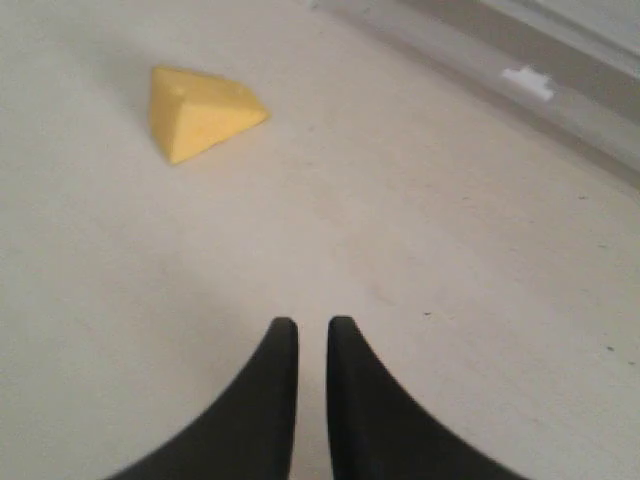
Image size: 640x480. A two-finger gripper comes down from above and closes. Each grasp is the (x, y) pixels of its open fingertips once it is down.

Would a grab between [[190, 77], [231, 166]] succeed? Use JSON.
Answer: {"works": true}

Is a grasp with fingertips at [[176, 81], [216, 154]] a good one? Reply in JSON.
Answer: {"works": true}

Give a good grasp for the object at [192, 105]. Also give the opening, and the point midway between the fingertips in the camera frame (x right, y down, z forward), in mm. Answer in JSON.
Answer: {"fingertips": [[222, 73], [264, 146]], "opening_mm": 70, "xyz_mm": [-49, -71, 316]}

